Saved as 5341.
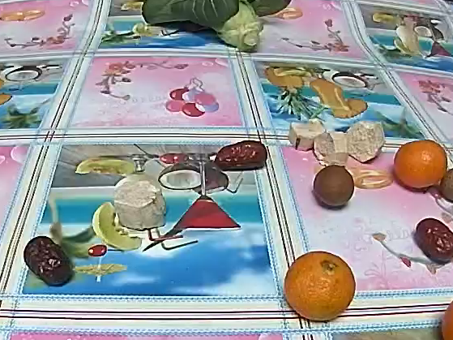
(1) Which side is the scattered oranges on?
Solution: right
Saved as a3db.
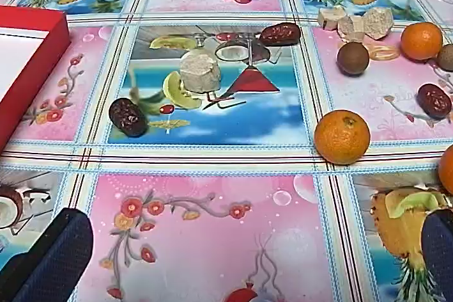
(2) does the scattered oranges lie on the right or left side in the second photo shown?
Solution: right
